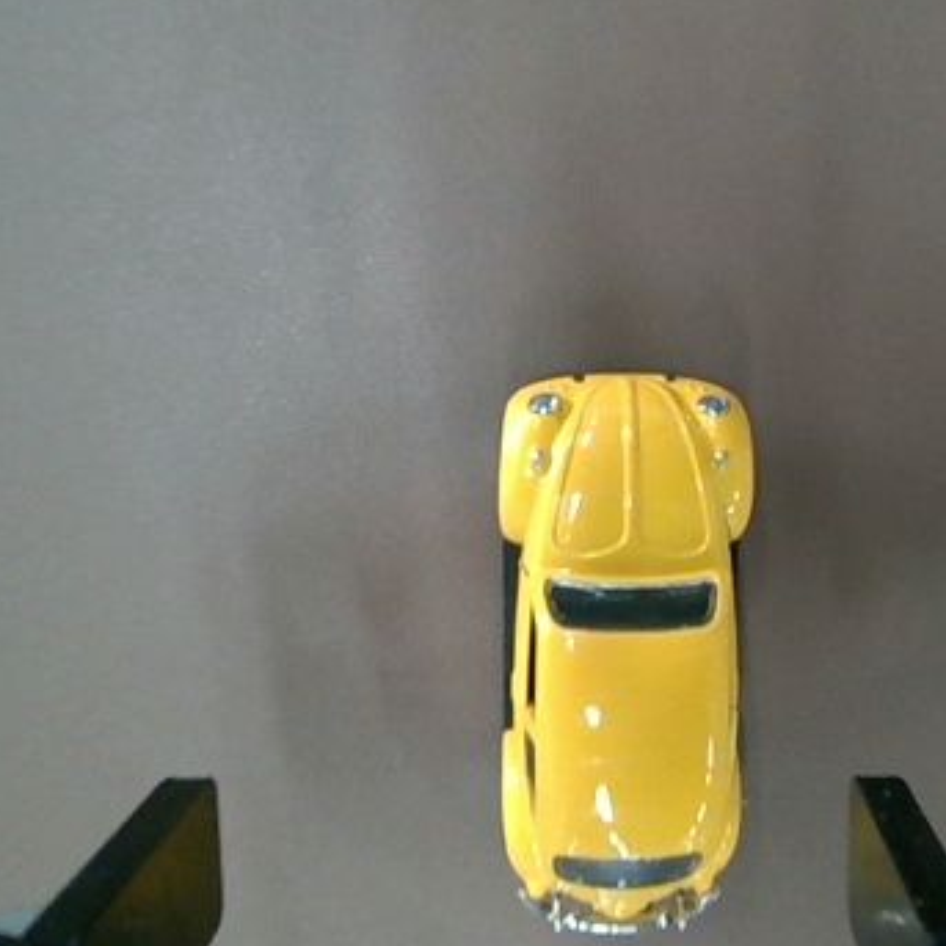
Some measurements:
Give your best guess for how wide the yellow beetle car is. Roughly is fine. 4 centimetres
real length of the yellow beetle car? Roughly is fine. 11 centimetres
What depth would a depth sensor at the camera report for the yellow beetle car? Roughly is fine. 19 centimetres
